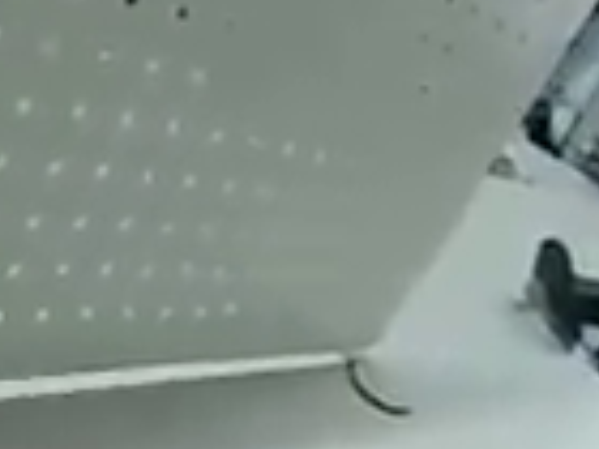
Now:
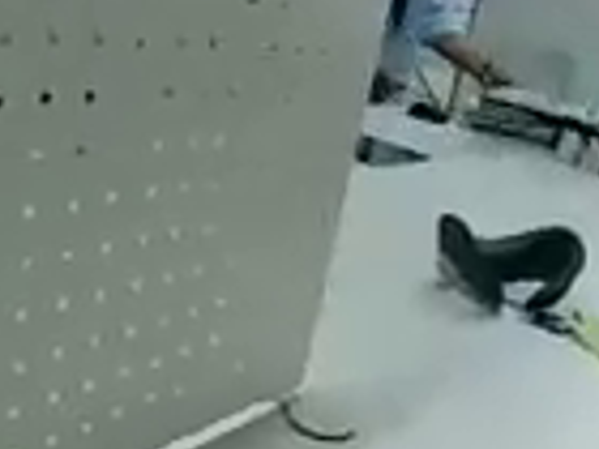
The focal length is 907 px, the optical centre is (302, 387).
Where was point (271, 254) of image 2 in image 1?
[396, 209]
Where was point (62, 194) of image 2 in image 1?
[231, 72]
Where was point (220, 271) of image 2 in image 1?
[344, 207]
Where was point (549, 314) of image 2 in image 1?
out of view
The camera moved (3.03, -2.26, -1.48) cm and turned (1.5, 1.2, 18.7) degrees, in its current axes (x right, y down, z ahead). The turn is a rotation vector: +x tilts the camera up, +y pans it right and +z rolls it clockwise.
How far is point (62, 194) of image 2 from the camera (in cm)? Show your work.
Same point in image 1: (231, 72)
Lens distortion: too large to triangulate
Estimated depth ~ 40.1 cm
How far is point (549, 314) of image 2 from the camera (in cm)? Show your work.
Same point in image 1: out of view, so can't triangulate
Estimated depth ~ 97.6 cm
